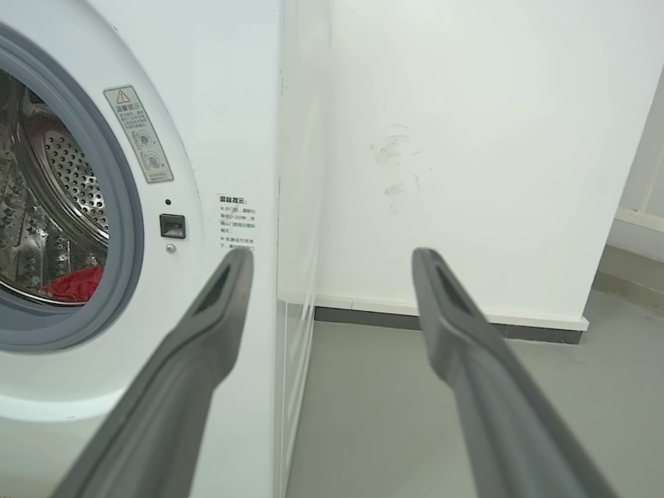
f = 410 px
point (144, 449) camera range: 2.4 inches
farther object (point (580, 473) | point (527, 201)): Point (527, 201)
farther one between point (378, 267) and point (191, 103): Point (378, 267)
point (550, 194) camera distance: 37.1 inches
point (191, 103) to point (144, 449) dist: 11.4 inches
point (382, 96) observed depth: 34.7 inches
